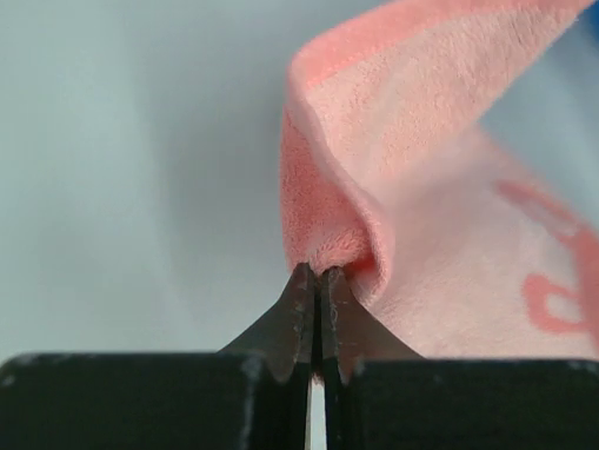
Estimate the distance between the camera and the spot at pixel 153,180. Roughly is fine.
0.30 m

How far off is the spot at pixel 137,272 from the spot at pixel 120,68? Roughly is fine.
0.13 m

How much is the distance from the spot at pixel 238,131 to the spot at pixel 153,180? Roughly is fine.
0.06 m

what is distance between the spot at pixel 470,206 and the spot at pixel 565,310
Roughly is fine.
0.10 m

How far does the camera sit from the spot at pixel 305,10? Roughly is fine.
0.31 m

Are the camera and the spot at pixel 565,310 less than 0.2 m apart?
no

